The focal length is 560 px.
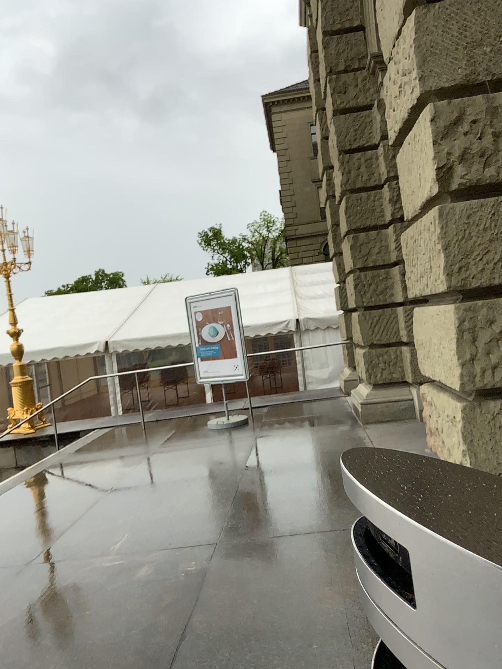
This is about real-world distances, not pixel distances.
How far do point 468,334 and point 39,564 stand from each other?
3.29 metres

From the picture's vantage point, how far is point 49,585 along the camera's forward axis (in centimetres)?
355

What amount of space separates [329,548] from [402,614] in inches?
122

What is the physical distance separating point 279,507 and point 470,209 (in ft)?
8.76

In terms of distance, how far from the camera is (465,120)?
9.09 ft

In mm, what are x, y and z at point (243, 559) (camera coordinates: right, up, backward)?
(-56, -1426, -3516)

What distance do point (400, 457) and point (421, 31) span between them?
2.70m

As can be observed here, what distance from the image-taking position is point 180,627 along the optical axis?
9.27ft

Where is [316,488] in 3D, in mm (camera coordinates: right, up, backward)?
(535, -1298, -4648)

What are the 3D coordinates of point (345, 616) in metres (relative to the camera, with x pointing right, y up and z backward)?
(0.45, -1.37, -2.70)

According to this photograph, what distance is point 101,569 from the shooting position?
3.66 metres

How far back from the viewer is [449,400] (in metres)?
2.88

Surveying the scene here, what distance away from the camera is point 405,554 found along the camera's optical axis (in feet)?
2.40

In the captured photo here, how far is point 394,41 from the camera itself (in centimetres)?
328

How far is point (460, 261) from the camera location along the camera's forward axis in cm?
283

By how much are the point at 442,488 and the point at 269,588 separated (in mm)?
2658

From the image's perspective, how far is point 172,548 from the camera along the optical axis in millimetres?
3850
